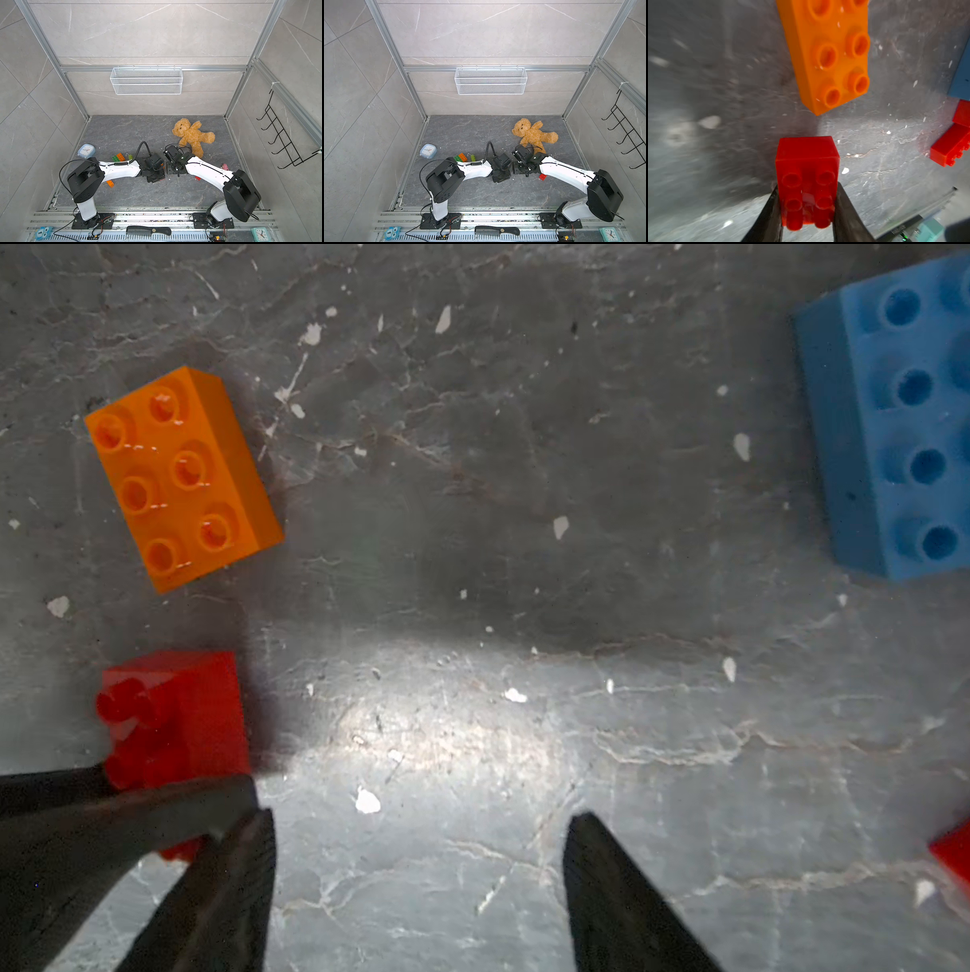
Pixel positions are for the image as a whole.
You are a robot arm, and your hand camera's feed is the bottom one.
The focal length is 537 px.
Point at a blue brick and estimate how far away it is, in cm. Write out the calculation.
Pixel: (922, 417)
Edge pixels: (896, 270), (949, 569)
Apparent size = sqrt((949 - 896)^2 + (569 - 270)^2) = 304 px
Physical size: about 6.3 cm
Depth = focal length * physical size / apparent size = 537 * 6.3 / 304 = 11.1 cm
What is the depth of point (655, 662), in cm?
15.0
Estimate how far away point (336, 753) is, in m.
0.163
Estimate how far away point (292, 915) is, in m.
0.171
